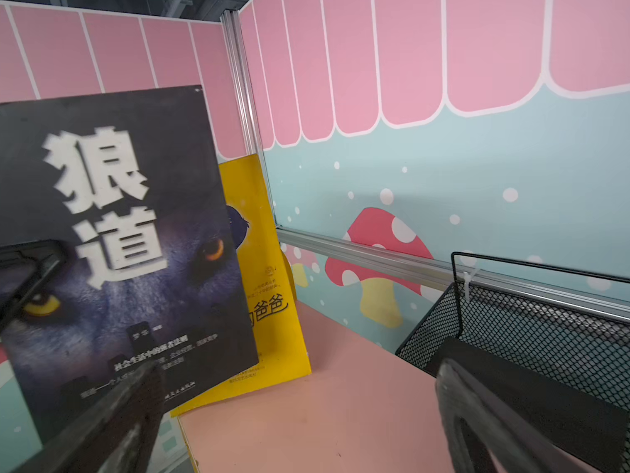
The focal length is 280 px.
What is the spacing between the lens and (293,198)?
0.706 meters

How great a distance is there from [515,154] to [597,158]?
0.070 meters

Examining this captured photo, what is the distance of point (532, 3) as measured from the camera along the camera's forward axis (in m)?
0.292

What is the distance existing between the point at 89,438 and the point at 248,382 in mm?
241

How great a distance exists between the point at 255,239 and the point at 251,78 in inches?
22.83

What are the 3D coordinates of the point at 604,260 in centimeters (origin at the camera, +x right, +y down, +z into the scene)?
(30.6, 2.3, 31.5)

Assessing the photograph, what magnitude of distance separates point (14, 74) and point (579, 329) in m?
0.906

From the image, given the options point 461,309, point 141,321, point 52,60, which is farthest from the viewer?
point 52,60

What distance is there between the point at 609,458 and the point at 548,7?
386mm

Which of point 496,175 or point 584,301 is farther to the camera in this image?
point 496,175

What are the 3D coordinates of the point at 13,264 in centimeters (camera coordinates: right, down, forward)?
(-17.7, 1.5, 15.4)

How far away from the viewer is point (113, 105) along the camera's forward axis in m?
0.166

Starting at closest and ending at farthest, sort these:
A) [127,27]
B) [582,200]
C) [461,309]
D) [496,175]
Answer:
1. [582,200]
2. [496,175]
3. [461,309]
4. [127,27]

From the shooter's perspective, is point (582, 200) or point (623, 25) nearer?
point (623, 25)

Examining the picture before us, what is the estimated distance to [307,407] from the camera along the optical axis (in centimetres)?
26.4

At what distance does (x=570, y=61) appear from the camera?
11.27 inches

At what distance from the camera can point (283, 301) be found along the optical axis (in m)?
0.280

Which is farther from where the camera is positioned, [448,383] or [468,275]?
[468,275]

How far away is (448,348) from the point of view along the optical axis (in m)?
0.371

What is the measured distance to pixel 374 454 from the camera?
22.0 centimetres

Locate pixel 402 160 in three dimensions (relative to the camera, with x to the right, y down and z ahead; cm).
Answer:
(14.1, -11.7, 45.7)

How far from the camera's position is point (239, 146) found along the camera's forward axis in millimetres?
735

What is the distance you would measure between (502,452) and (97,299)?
0.713 feet
